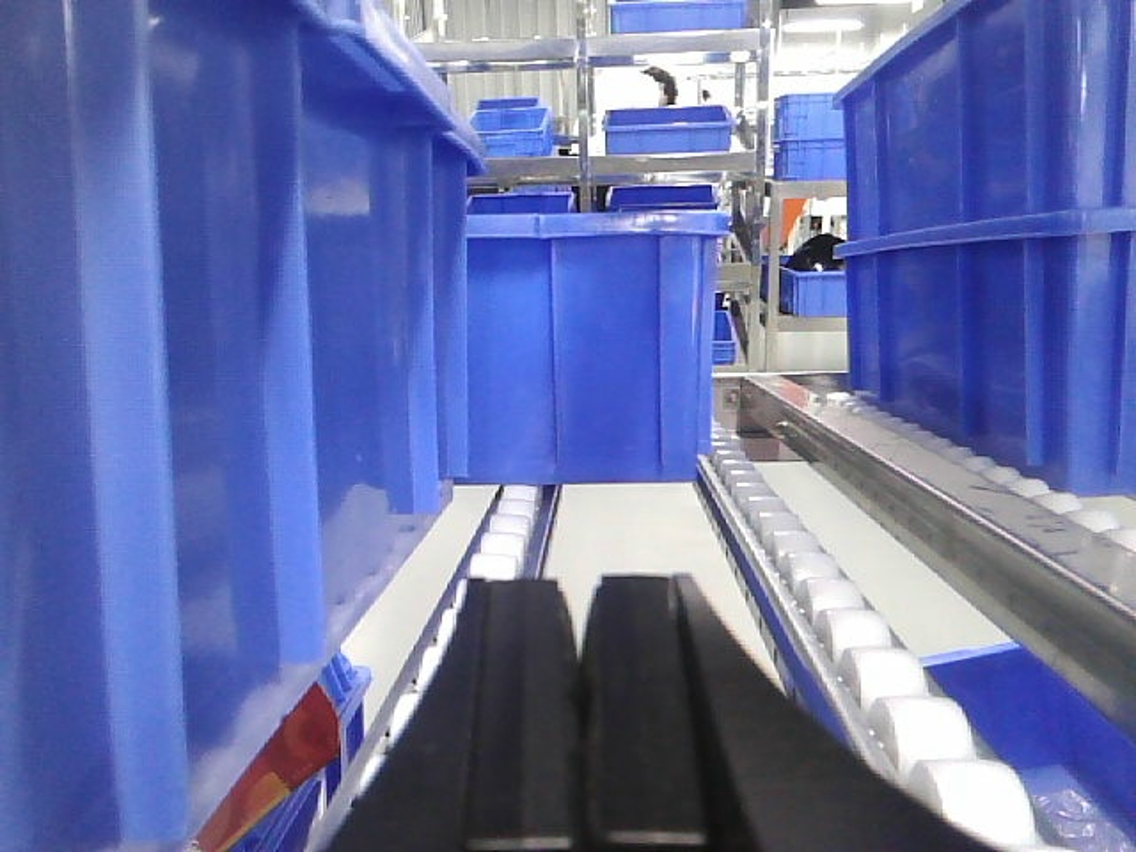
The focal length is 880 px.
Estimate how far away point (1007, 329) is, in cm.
59.4
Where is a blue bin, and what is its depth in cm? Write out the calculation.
Pixel: (590, 302)
Endpoints: (597, 216), (600, 480)
Span in pixels = sqrt((600 - 597)^2 + (480 - 216)^2) = 264 px
Real span ≈ 17.0 cm
Distance = focal length * real span / span in pixels = 880 * 17.0 / 264 = 56.7 cm
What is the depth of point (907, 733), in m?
0.274
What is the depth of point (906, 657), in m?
0.340
